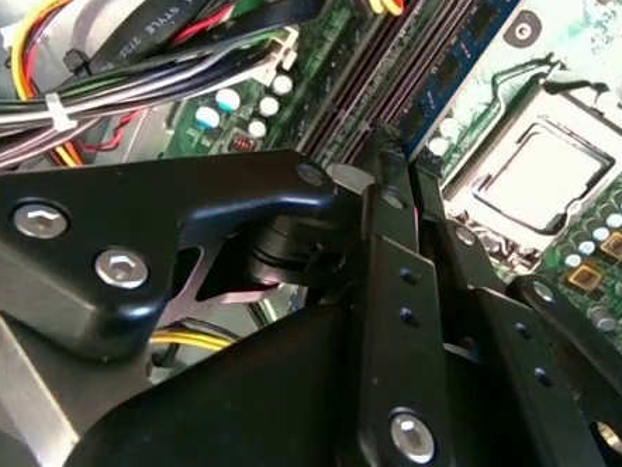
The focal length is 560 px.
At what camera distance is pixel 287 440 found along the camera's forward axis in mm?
65

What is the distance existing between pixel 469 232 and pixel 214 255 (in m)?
0.06

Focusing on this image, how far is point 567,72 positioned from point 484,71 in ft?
0.09

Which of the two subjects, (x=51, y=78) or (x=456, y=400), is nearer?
(x=456, y=400)

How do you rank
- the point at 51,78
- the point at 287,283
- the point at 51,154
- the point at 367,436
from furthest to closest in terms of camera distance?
the point at 51,78 → the point at 51,154 → the point at 287,283 → the point at 367,436

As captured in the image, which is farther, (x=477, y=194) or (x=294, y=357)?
(x=477, y=194)

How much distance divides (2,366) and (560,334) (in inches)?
3.67

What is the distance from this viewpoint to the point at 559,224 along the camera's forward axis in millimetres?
199

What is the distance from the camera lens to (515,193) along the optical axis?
0.633 feet

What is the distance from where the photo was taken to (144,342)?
0.244 ft

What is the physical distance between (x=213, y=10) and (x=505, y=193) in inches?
4.79

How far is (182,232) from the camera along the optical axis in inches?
3.42

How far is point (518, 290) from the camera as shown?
0.12m

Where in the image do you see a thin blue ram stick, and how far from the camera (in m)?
(489, 11), 0.154 m

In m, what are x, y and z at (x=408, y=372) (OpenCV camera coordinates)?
(0.013, 0.018, 0.072)

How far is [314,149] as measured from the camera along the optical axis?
7.39 inches

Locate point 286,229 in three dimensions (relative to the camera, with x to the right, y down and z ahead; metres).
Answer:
(-0.005, -0.001, 0.109)

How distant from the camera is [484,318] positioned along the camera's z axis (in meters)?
0.09
